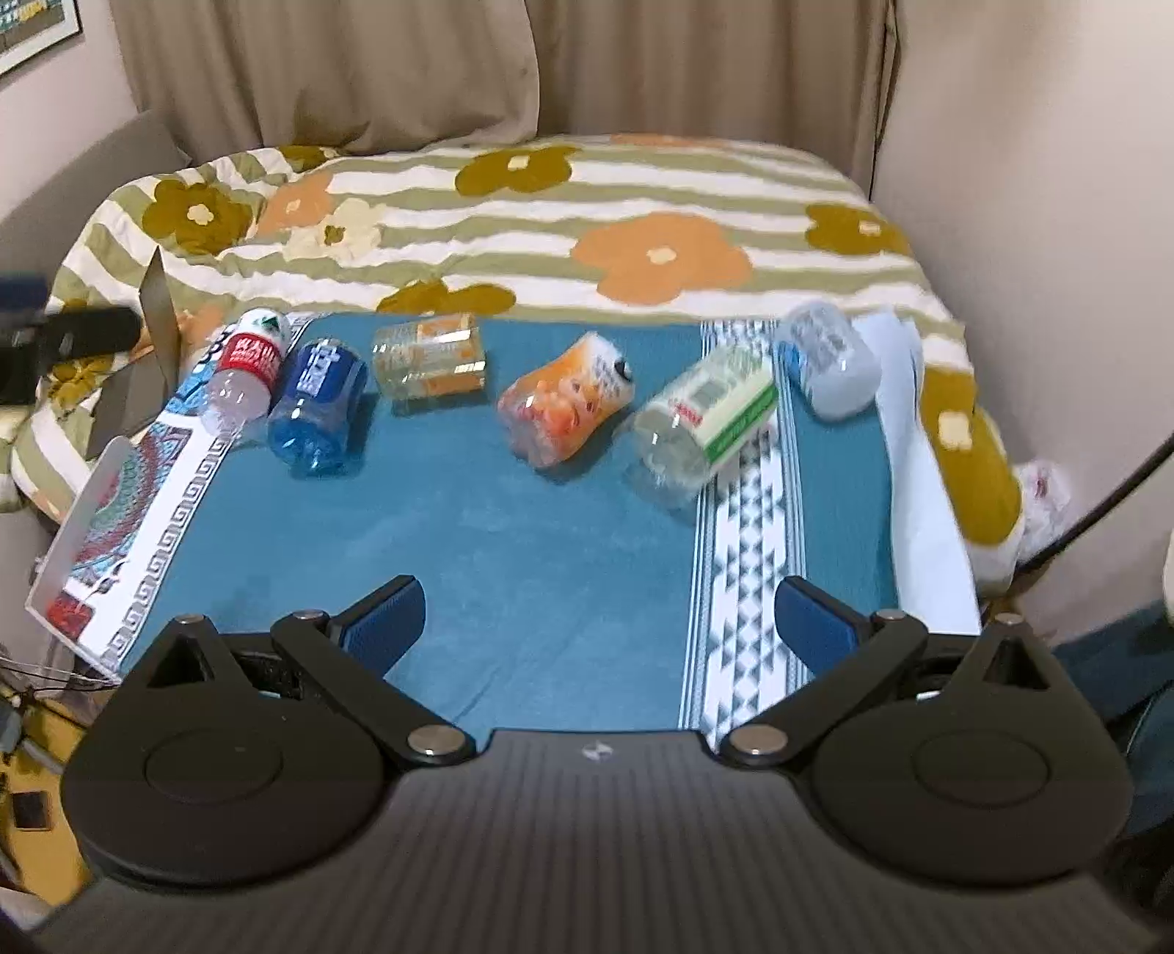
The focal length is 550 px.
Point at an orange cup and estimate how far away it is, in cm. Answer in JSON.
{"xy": [565, 408], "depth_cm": 33.9}
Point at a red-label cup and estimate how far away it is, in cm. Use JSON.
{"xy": [245, 370], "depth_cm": 38.2}
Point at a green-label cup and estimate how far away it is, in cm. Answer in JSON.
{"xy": [704, 425], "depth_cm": 31.6}
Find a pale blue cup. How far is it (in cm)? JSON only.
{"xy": [829, 360], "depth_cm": 35.6}
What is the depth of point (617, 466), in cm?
37.3
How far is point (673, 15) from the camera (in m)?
1.03
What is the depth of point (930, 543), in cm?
26.4
